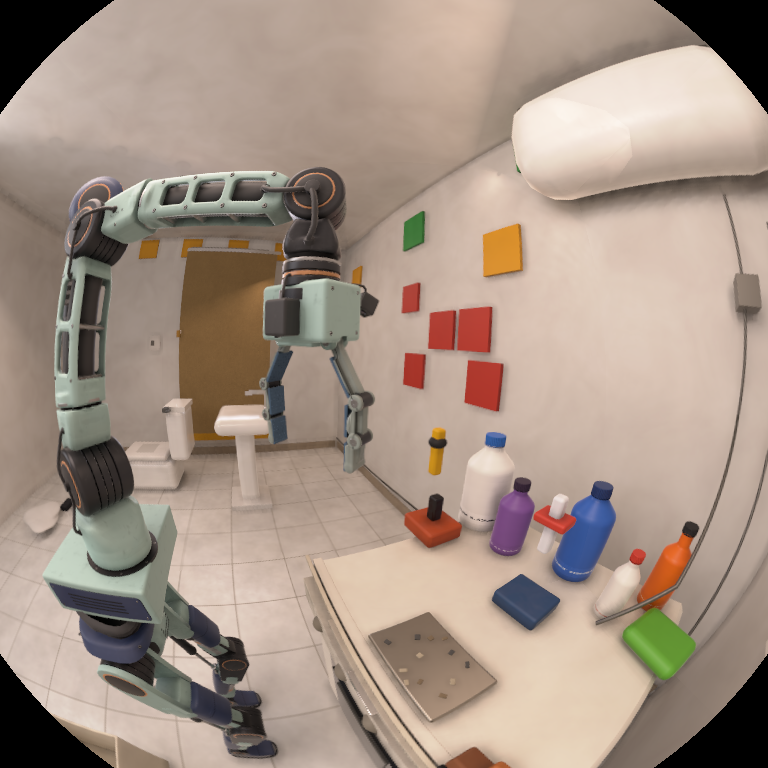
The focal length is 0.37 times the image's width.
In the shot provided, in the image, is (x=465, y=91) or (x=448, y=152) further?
(x=448, y=152)

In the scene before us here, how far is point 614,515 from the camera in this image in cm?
45.6

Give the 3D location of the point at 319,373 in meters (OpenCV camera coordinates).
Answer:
(-0.833, -0.136, 3.590)

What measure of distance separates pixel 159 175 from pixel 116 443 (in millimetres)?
2321

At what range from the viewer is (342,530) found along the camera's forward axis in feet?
6.433

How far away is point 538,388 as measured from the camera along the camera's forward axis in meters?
1.175

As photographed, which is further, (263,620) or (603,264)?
(263,620)

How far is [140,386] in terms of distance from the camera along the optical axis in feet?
8.292

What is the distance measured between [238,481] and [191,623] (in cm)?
234.9

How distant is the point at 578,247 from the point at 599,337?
40.5 centimetres

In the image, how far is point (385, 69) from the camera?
70.3 centimetres

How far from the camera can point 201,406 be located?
277.3 centimetres

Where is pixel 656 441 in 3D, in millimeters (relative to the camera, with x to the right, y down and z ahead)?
(979, 207, 665)

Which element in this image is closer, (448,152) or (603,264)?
(603,264)

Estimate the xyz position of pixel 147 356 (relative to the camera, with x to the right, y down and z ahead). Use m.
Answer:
(-2.818, -0.328, 2.535)

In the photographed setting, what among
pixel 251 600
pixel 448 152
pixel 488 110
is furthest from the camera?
pixel 448 152

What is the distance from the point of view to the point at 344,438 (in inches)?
140.04

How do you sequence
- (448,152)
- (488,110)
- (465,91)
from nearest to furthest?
(465,91)
(488,110)
(448,152)

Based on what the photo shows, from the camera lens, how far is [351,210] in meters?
2.325

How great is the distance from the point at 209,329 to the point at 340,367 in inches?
124.24

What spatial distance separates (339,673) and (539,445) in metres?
1.190

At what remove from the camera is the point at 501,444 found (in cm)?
75.7

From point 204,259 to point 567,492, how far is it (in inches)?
147.52
